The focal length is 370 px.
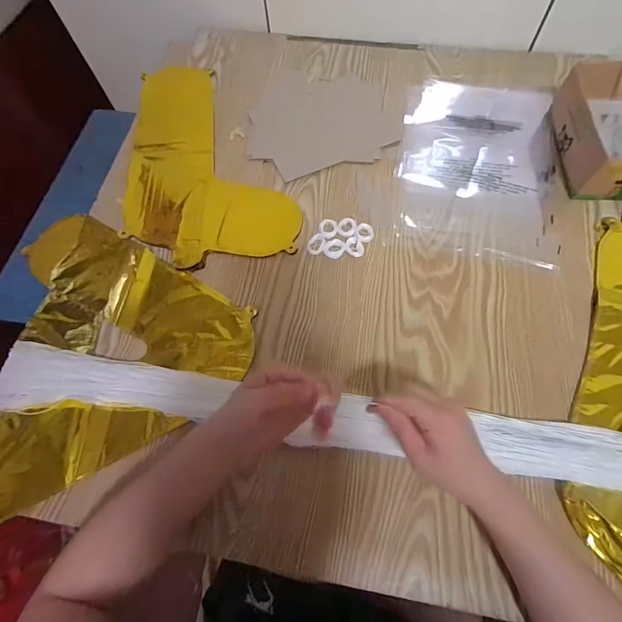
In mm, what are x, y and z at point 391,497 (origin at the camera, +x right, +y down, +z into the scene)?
(80, 186, 365)

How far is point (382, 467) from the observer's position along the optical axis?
375mm

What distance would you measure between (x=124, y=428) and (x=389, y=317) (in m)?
0.326

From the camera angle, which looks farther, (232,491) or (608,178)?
(608,178)

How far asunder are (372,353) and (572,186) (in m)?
0.361

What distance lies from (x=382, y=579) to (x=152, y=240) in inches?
18.62

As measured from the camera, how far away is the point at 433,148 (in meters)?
0.545

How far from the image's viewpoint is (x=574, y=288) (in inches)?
17.60

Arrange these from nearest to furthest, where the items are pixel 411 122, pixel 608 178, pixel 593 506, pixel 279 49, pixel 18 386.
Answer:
pixel 593 506, pixel 18 386, pixel 608 178, pixel 411 122, pixel 279 49

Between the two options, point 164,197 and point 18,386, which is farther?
point 164,197

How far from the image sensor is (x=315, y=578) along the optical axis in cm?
34.1

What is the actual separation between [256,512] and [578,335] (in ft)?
1.331

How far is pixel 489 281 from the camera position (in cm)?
45.7

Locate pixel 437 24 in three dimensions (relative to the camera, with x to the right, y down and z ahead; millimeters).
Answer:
(220, -501, 638)

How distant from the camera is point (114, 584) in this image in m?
0.314

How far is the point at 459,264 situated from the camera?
0.469 m

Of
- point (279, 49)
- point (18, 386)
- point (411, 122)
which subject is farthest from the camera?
point (279, 49)

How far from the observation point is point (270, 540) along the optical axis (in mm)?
358

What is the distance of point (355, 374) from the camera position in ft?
1.364

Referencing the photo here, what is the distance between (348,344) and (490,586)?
262 millimetres

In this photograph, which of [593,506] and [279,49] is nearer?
[593,506]

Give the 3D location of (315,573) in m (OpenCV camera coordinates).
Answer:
(0.005, 0.246, 0.342)

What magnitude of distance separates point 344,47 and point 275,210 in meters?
0.373
